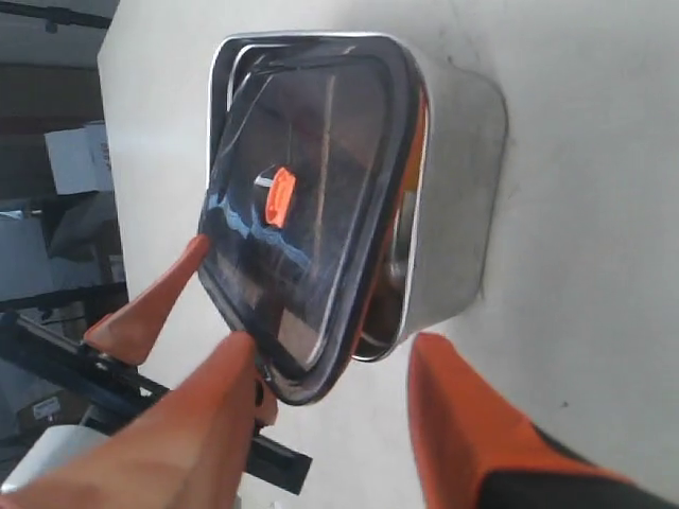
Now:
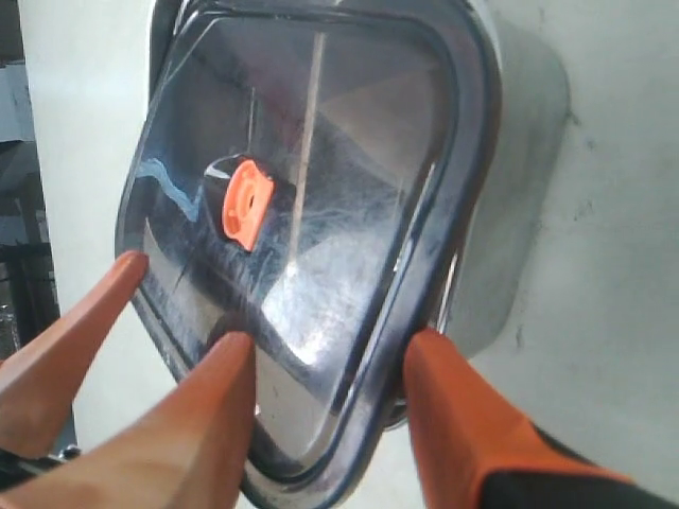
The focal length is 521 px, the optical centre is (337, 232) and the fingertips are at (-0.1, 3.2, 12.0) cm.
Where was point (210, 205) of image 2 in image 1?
[257, 203]
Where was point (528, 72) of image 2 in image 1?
[465, 98]
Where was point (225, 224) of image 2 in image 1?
[267, 215]
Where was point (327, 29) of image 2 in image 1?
[336, 71]
